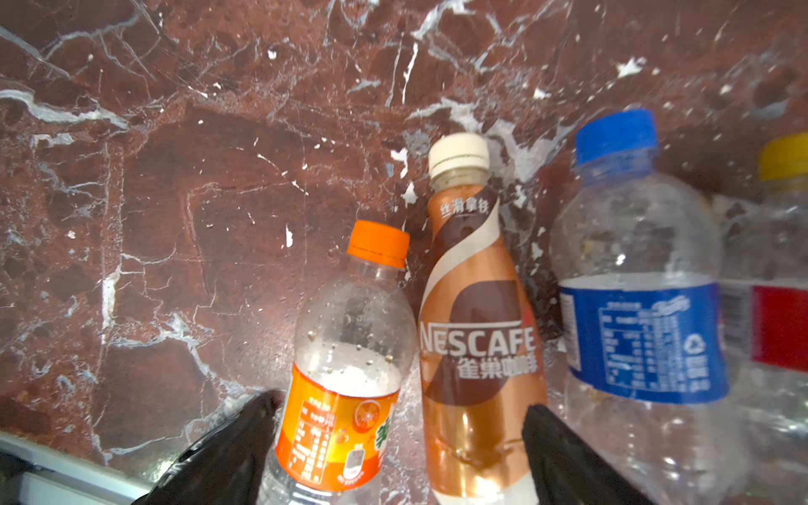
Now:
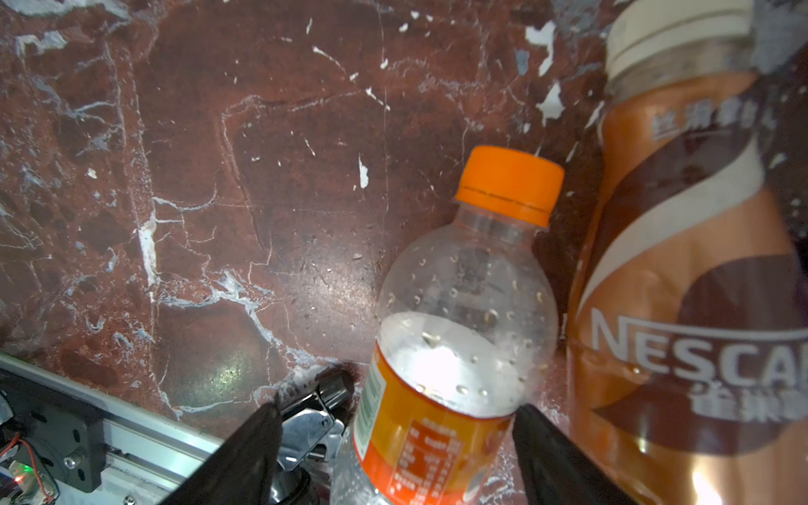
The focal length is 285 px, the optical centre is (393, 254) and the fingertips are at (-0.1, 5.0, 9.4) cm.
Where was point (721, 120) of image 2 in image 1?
[469, 208]
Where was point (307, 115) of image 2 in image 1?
[250, 196]
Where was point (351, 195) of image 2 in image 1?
[280, 252]
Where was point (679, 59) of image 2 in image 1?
[452, 175]
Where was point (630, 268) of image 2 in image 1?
[433, 292]
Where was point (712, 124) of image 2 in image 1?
[465, 210]
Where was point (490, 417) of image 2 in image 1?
[356, 396]
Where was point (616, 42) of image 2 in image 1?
[430, 163]
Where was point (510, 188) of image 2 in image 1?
[376, 245]
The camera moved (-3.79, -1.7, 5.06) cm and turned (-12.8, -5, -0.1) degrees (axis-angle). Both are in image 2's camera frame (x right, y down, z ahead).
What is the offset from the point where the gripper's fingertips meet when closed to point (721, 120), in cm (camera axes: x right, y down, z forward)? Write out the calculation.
Same point in image 1: (469, 208)
Lens distortion: small
With the camera's turn undone = (469, 208) rotated by (12.8, 5, 0.1) degrees = (503, 137)
Shift in x = 503 − 721 = -218 px
Pixels from centre = 503 − 393 = 110 px
Depth = (focal length × move right − pixels from centre × move ahead) / shift = (285 × (-3.79) − 110 × 5.06) / (-218) = (-1080.15 − 556.6) / (-218) = -1636.75 / (-218) = 7.5 cm
Right of the camera ≈ 8.7 cm
Down from the camera ≈ -3.3 cm
Offset = (right, down, depth) − fingertips = (8.7, -3.3, 7.5) − (-0.1, 5.0, 9.4) = (8.8, -8.3, -1.9) cm
Would closing now pinch that exact spot? no
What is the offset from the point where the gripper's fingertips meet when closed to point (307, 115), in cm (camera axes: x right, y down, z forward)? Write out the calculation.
Same point in image 1: (250, 196)
Lens distortion: small
With the camera's turn undone = (250, 196) rotated by (12.8, 5, 0.1) degrees = (271, 129)
Shift in x = 271 − 307 = -36 px
Pixels from centre = 271 − 393 = -122 px
Depth = (focal length × move right − pixels from centre × move ahead) / shift = (285 × (-3.79) − (-122) × 5.06) / (-36) = (-1080.15 − (-617.32)) / (-36) = -462.83 / (-36) = 12.9 cm
Right of the camera ≈ -3.9 cm
Down from the camera ≈ -5.9 cm
Offset = (right, down, depth) − fingertips = (-3.9, -5.9, 12.9) − (-0.1, 5.0, 9.4) = (-3.8, -10.9, 3.5) cm
Would closing now pinch that exact spot? no
